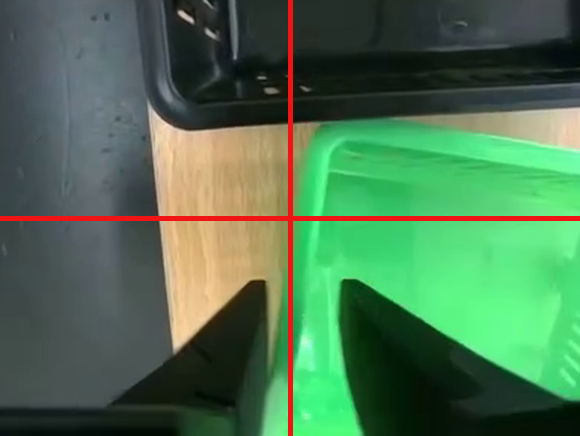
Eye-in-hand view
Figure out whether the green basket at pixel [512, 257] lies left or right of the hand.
right

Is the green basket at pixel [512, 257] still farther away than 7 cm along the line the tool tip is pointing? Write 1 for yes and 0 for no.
0

